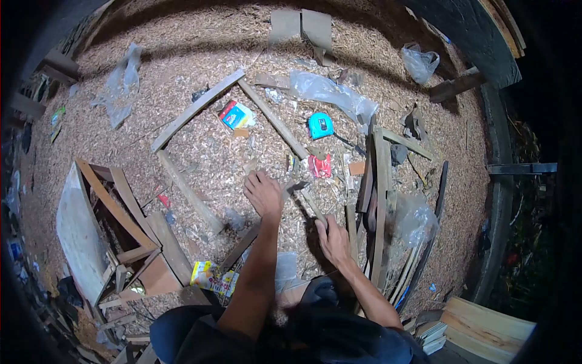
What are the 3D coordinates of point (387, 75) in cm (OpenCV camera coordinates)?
(40.5, -42.9, 58.2)

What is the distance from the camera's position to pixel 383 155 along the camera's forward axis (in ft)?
1.705

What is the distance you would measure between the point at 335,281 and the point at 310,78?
0.679 m

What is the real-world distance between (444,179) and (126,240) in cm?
120.8

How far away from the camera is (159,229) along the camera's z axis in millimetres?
452

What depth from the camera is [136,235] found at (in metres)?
0.358

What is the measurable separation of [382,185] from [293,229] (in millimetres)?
302

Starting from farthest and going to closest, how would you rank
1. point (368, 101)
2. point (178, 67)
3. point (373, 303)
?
point (368, 101)
point (178, 67)
point (373, 303)

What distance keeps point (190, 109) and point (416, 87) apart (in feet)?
2.903

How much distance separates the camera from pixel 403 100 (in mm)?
606

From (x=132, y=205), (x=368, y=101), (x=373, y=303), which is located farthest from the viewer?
(x=368, y=101)

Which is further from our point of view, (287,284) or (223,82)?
(287,284)

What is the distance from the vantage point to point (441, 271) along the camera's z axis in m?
0.677

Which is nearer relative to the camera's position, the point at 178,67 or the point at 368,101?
the point at 178,67

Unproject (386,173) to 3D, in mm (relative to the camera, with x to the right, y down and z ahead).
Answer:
(314, -29, 531)

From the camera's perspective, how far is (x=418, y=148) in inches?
23.83

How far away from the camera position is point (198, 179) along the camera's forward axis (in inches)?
19.57

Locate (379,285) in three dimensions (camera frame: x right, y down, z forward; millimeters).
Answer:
(322, 359, 519)

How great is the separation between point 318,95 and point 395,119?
1.075 ft

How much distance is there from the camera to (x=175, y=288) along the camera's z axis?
426 mm

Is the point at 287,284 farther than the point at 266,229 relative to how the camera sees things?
Yes

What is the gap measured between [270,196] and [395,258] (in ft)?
1.791

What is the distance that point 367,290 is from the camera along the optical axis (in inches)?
13.65
